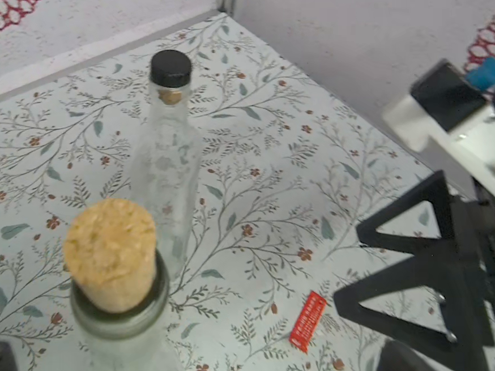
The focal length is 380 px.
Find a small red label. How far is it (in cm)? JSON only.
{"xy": [314, 305], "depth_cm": 42.8}
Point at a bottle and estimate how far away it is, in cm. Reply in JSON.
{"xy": [170, 142], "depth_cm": 29.6}
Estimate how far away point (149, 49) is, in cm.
68.5
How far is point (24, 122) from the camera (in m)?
0.554
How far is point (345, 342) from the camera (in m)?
0.406
